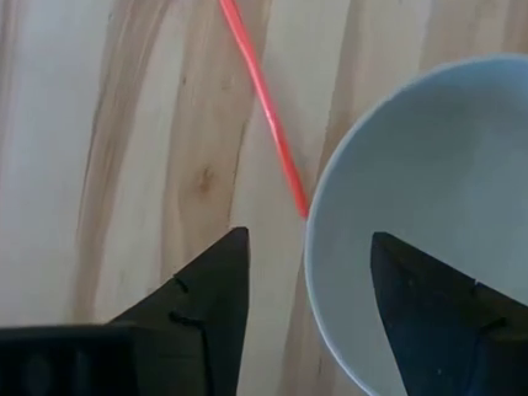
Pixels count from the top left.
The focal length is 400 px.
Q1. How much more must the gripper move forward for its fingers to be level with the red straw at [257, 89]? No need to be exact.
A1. Approximately 0.13 m

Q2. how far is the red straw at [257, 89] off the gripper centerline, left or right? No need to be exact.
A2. Left 0.02 m

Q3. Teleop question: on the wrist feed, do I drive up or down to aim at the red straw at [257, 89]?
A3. Up

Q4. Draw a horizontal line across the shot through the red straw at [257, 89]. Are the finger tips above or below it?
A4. Below

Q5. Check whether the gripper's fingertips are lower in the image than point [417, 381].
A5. No

